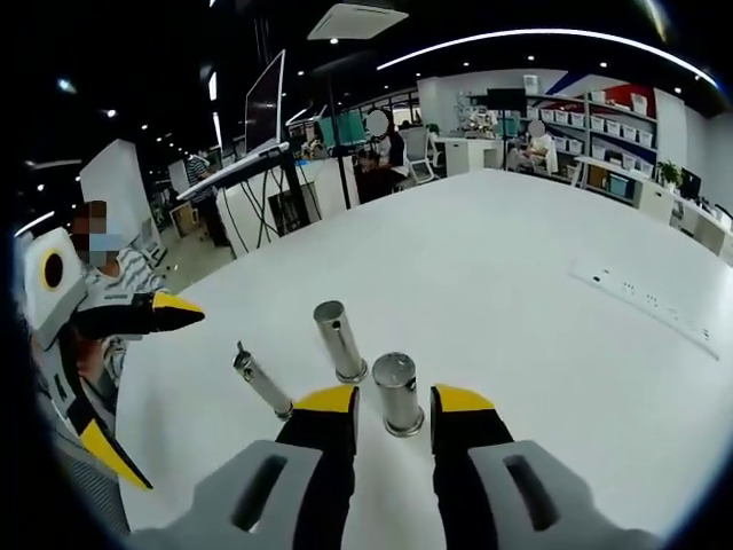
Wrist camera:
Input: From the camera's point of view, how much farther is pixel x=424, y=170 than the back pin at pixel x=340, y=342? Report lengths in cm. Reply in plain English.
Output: My estimate is 219.4 centimetres.
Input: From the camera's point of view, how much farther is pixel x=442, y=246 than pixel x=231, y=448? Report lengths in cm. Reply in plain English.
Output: My estimate is 20.3 centimetres.
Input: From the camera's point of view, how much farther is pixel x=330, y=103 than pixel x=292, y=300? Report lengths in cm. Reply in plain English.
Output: My estimate is 102.6 centimetres.
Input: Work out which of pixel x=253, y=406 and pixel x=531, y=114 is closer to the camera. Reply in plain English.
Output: That's pixel x=253, y=406.
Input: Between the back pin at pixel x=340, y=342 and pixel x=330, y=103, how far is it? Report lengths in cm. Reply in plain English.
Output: Looks like 170.8 centimetres.
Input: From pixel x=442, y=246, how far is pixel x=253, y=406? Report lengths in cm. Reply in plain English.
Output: It comes to 29.0 centimetres.
